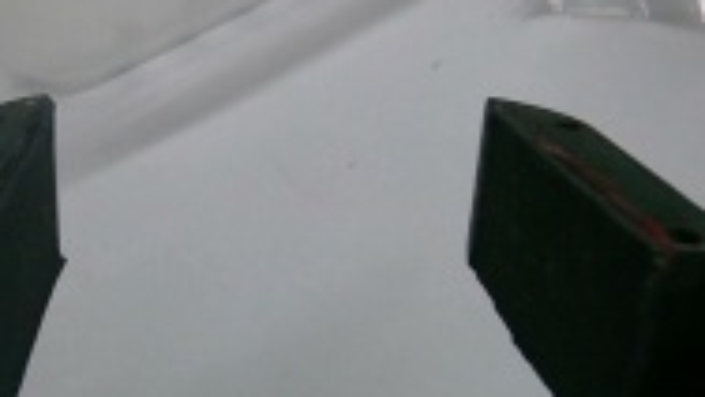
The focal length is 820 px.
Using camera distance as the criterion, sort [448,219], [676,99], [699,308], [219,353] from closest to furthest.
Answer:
[699,308] < [219,353] < [448,219] < [676,99]

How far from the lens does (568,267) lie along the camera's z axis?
0.297 ft

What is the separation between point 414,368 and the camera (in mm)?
197

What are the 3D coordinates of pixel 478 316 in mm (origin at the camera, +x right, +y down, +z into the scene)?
(29, 28, 209)

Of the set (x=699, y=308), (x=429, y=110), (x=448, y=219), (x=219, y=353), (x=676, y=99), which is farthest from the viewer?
(x=676, y=99)

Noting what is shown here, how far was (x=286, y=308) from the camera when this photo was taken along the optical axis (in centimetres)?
20.0

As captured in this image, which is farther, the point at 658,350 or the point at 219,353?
the point at 219,353

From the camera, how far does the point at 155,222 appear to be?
0.686 feet

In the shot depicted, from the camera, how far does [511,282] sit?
0.103 metres

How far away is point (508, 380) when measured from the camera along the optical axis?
0.199m

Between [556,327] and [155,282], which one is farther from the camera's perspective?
[155,282]

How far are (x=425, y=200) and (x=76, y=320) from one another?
0.098 m

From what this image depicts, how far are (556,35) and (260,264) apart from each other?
14.2 centimetres

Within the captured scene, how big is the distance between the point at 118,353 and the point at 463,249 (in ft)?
0.302

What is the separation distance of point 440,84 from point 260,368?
11.6 centimetres

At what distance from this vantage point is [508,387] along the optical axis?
19.8cm

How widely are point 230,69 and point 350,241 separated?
0.237ft

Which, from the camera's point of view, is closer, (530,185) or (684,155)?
(530,185)

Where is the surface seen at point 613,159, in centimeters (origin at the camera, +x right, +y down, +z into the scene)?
(2.7, -0.4, 9.2)

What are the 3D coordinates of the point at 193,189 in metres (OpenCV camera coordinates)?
(-0.043, -0.002, 0.219)

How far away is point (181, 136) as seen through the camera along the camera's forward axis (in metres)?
0.230

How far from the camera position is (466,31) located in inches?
11.11

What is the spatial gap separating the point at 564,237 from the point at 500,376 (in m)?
0.115
